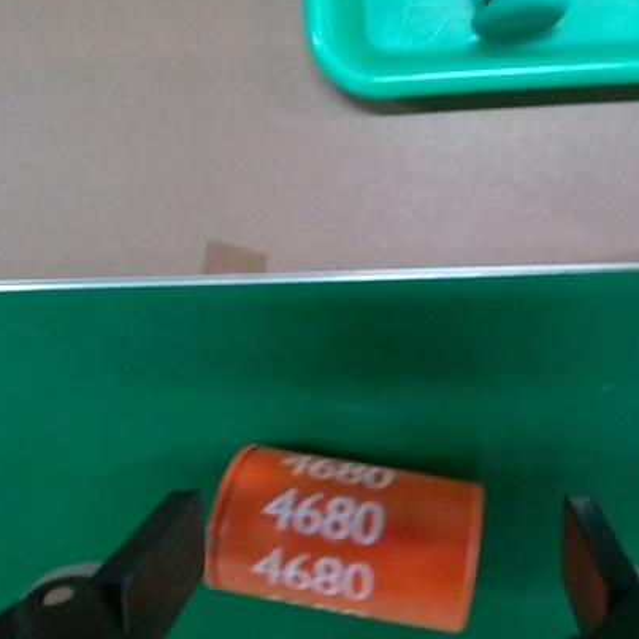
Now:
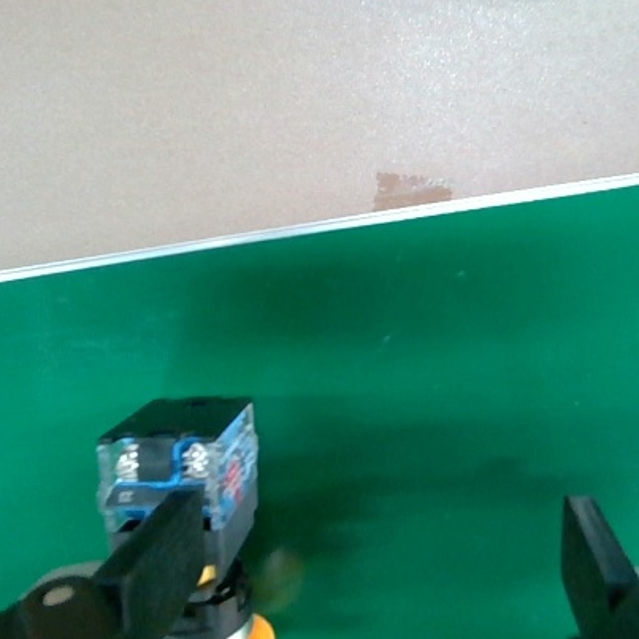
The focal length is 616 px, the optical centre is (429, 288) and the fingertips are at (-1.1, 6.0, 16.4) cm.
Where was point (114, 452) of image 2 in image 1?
out of view
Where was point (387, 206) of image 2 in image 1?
[214, 270]
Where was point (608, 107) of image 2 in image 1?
[400, 209]
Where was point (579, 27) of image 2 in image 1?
[379, 142]
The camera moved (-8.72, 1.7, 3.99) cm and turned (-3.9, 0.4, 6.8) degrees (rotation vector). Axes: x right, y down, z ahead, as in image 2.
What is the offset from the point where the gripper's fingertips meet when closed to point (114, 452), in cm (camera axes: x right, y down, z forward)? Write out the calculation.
Match in image 1: out of view, so can't triangulate
Depth ≈ 14.5 cm
Right of the camera = (x - centre x) · depth / focal length = (114 - 429) · 14.5 / 616 = -7.4 cm
Down from the camera = (y - centre y) · depth / focal length = (452 - 288) · 14.5 / 616 = 3.9 cm
Offset = (right, down, depth) - fingertips = (-7.4, 3.9, 14.5) - (-1.1, 6.0, 16.4) = (-6.3, -2.1, -1.9) cm
Is that point where the fingertips would close? no
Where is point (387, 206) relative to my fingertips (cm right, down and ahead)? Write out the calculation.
Match in image 1: (214, 270)
Lens distortion: small
Corrected for the turn = (214, 270) rotated by (3.9, -0.4, -6.8) degrees = (205, 254)
Parallax in x = 205 - 387 = -182 px
Pixels from centre = 205 - 429 = -224 px
Depth = (focal length · move right - pixels from centre · move ahead) / parallax = (616 · (-8.72) - (-224) · 3.99) / (-182) = (-5371.52 - (-893.76)) / (-182) = -4477.76 / (-182) = 24.6 cm
Right of the camera = (x - centre x) · depth / focal length = (387 - 429) · 24.6 / 616 = -1.7 cm
Down from the camera = (y - centre y) · depth / focal length = (206 - 288) · 24.6 / 616 = -3.3 cm
Offset = (right, down, depth) - fingertips = (-1.7, -3.3, 24.6) - (-1.1, 6.0, 16.4) = (-0.6, -9.3, 8.2) cm
Is that point where the fingertips would close? no
